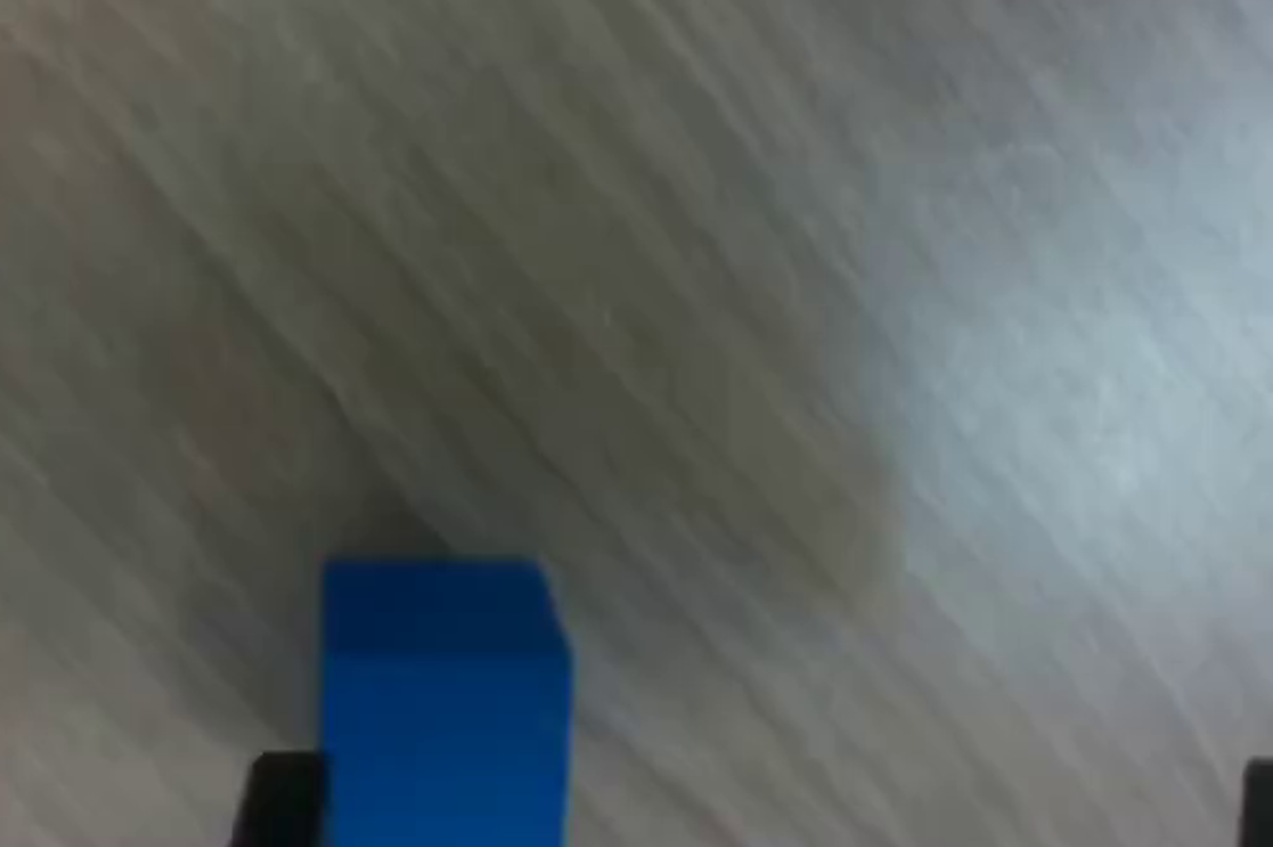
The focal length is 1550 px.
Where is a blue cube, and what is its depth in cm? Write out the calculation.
Pixel: (447, 677)
Endpoints: (322, 709), (570, 709)
Size in pixels = 570 - 322 = 248 px
Actual size ≈ 2.5 cm
Depth = focal length · actual size / size in pixels = 1550 · 2.5 / 248 = 15.6 cm
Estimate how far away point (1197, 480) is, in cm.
18.8
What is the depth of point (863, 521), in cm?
18.5
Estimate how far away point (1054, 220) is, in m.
0.180
